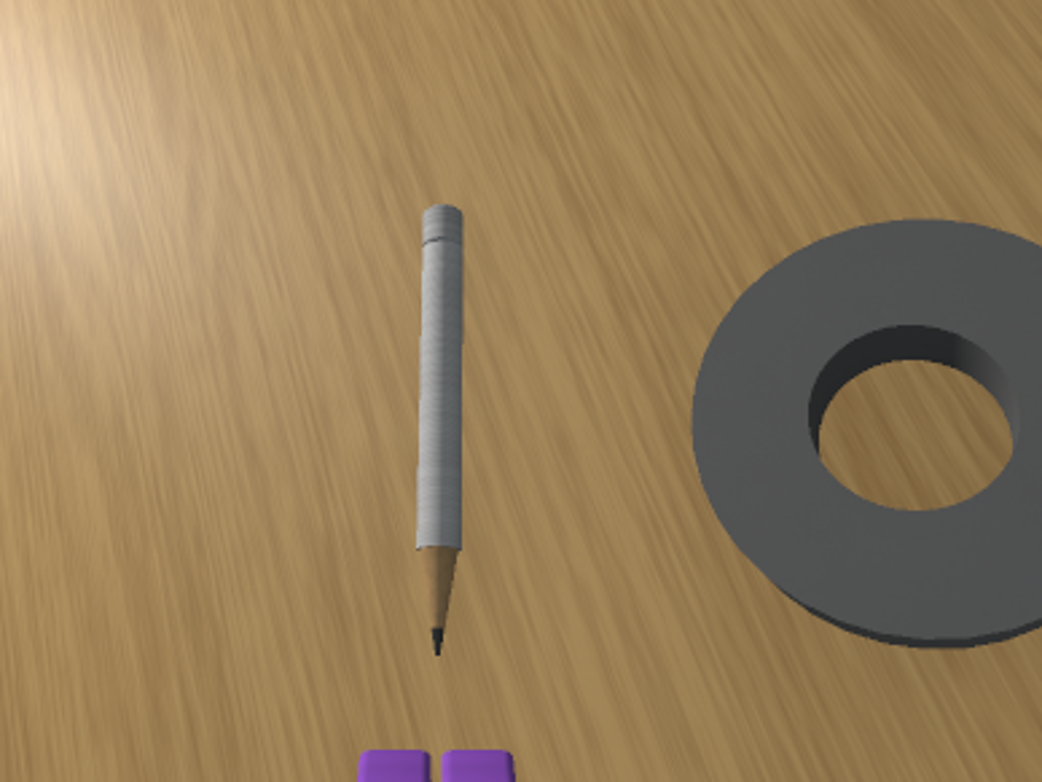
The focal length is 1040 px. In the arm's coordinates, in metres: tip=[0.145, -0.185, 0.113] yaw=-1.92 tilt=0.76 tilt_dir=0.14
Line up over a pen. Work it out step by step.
Pen: pixel (441, 412)
Going straight down, the gripper lands at: (675, 767)
Error right in the image ≈ -0.041 m
Error up in the image ≈ 0.070 m
Image right, in the arm's axes = (cos(yaw), sin(yaw)) = (cos(-1.92), sin(-1.92)) = (-0.342, -0.940)
Image up, in the arm's axes = (-sin(yaw), cos(yaw)) = (0.940, -0.342)
Move = error right × image right + error up × image up = -0.041 × (-0.342, -0.940) + 0.070 × (0.940, -0.342) = (0.080, 0.015) m
New position = tip + move = (0.145, -0.185) + (0.080, 0.015) = (0.225, -0.170) m
Distance to move = √(0.080² + 0.015²) = 0.081 m
Lined up already (within 0.02 m)? 0.081 ≥ 0.02, so no
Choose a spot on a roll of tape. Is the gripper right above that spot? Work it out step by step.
Roll of tape: pixel (984, 334)
Going straight down, the gripper lands at: (675, 767)
Error right in the image ≈ 0.061 m
Error up in the image ≈ 0.066 m
Image right, in the arm's axes = (cos(yaw), sin(yaw)) = (cos(-1.92), sin(-1.92)) = (-0.342, -0.940)
Image up, in the arm's axes = (-sin(yaw), cos(yaw)) = (0.940, -0.342)
Move = error right × image right + error up × image up = 0.061 × (-0.342, -0.940) + 0.066 × (0.940, -0.342) = (0.041, -0.080) m
New position = tip + move = (0.145, -0.185) + (0.041, -0.080) = (0.186, -0.265) m
Distance to move = √(0.041² + (-0.080)²) = 0.090 m
Lined up (within 0.02 m)? 0.090 ≥ 0.02, so no
